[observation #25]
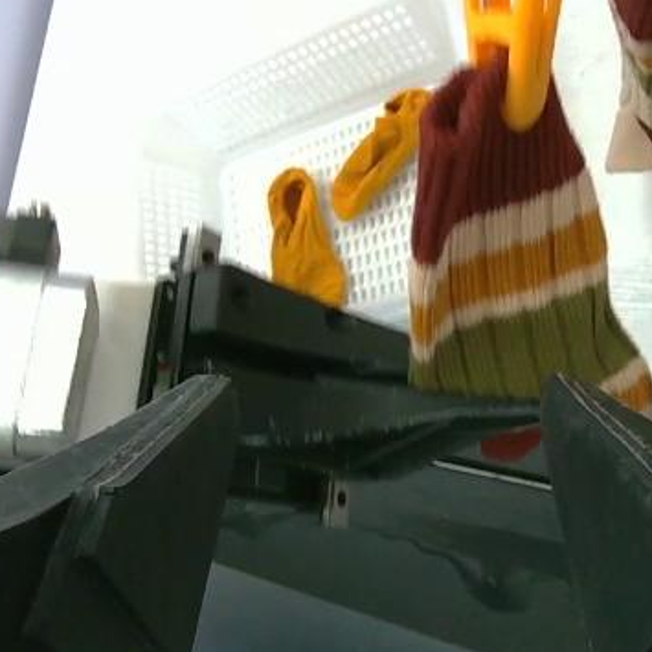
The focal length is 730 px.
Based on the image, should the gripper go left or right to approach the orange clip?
Right
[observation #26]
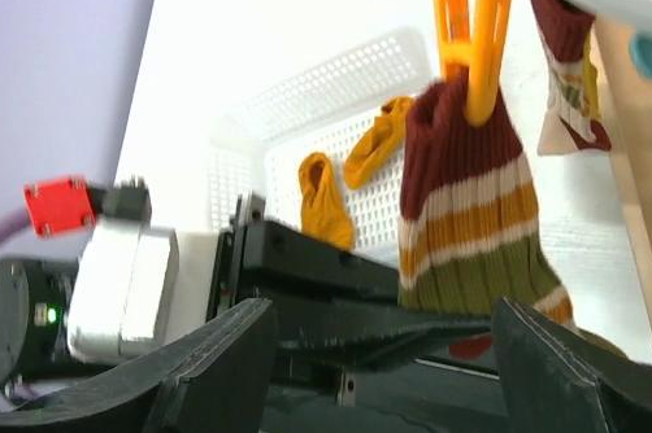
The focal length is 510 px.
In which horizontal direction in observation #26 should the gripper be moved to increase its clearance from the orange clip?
Left
